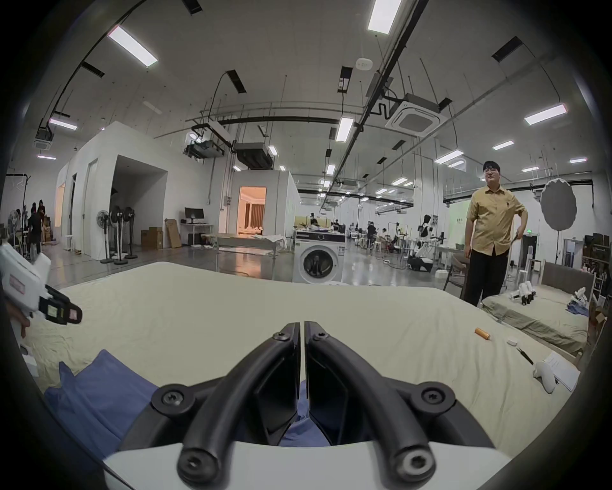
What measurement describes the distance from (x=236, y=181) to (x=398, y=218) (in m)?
7.41

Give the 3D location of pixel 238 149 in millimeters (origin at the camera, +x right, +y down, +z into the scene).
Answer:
(-2203, -3119, 5112)

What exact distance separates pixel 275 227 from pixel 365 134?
5.48 m

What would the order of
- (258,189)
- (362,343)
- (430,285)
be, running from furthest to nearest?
(258,189), (430,285), (362,343)

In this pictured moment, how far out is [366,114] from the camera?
3.26m

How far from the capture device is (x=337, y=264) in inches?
81.39

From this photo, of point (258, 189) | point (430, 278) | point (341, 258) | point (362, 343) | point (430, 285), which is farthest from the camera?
point (258, 189)

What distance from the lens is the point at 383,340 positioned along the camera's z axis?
0.47 meters

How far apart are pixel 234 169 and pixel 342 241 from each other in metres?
6.36

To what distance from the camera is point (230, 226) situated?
679.9 cm

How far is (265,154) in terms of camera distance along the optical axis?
5.54 metres

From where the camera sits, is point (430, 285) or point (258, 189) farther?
point (258, 189)

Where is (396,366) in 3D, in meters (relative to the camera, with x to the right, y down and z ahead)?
(0.226, 0.303, 0.355)

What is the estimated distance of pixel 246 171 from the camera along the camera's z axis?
6.60 meters

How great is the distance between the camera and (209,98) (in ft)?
14.06

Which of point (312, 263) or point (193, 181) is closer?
point (312, 263)

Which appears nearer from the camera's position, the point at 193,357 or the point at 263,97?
the point at 193,357

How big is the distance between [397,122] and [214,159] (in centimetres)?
618.2

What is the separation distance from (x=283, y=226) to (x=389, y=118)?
5.13 meters

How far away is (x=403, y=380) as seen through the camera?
0.989 feet

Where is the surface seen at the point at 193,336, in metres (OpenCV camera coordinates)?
(-0.313, 0.251, 0.401)

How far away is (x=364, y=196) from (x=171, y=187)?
752.9cm

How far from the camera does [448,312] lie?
2.040 ft
